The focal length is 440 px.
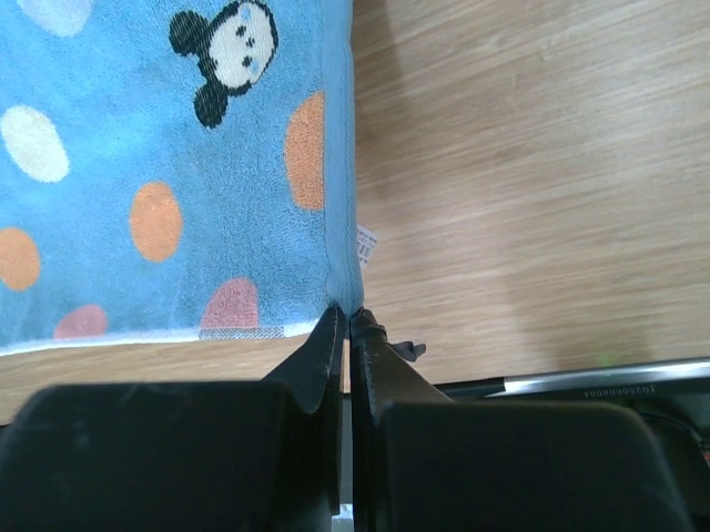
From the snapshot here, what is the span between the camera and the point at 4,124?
249 millimetres

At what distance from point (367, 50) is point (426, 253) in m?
0.100

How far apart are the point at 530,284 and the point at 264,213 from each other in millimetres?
137

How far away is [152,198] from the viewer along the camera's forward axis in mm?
237

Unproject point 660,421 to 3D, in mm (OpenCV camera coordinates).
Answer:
(151, 77, 213)

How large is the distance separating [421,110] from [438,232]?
2.34 inches

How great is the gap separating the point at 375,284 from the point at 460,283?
1.83 inches

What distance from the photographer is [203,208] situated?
225 mm

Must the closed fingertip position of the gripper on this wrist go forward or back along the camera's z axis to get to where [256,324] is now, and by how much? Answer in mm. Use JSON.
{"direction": "forward", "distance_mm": 66}

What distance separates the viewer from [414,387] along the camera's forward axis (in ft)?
0.270

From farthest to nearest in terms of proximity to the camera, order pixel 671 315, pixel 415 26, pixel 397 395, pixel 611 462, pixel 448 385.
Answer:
pixel 448 385 → pixel 671 315 → pixel 415 26 → pixel 397 395 → pixel 611 462

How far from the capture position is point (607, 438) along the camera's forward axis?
0.106 ft

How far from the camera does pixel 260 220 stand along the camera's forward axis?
0.211 metres

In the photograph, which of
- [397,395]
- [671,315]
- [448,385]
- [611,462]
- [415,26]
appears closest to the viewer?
[611,462]

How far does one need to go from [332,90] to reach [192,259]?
0.118 meters

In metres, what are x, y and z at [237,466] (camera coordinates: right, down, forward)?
(-0.008, 0.014, 0.031)

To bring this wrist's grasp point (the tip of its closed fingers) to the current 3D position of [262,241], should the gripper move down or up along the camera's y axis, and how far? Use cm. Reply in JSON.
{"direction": "up", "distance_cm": 3.0}

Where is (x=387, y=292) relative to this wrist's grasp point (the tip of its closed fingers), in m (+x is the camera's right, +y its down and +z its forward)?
(0.020, -0.003, 0.093)

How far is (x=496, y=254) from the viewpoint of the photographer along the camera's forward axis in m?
0.215

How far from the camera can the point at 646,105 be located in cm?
16.9

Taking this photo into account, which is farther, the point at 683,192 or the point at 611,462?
the point at 683,192

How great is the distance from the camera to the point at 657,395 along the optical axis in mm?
221

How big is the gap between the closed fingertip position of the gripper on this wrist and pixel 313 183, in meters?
0.074

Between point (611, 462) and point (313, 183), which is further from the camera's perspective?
point (313, 183)

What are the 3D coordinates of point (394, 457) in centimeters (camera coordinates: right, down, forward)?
(0.3, 1.4, 3.1)

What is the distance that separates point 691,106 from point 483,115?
0.078 m
